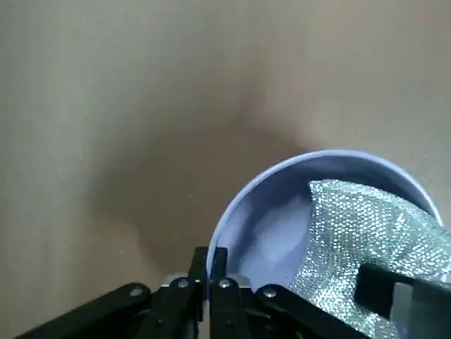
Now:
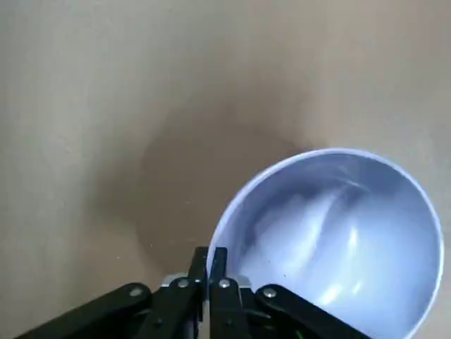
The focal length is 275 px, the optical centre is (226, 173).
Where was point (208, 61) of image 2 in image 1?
[211, 51]
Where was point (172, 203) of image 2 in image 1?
[174, 195]
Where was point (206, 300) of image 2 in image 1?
on the gripper
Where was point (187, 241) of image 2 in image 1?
[190, 234]
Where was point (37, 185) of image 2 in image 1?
[38, 177]
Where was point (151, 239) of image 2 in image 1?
[154, 233]
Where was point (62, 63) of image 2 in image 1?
[63, 54]
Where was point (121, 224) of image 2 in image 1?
[123, 218]
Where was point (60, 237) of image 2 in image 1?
[62, 230]
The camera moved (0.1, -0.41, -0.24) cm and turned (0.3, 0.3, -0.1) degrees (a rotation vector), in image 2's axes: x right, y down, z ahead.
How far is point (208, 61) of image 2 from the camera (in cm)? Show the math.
Match in image 1: (211, 51)
Lens distortion: small
With the camera's turn undone = (211, 51) rotated by (-0.3, -0.3, 0.1) degrees = (210, 53)
Shift in y = 53 - 61 = -8 px, too small to triangulate
Estimated depth ~ 17.3 cm
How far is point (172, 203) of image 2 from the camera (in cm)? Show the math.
Match in image 1: (174, 195)
Lens distortion: small
With the camera's turn undone = (174, 195) rotated by (-0.3, -0.3, 0.1) degrees = (172, 196)
Shift in y = 196 - 203 = -7 px, too small to triangulate
Estimated depth ~ 18.6 cm
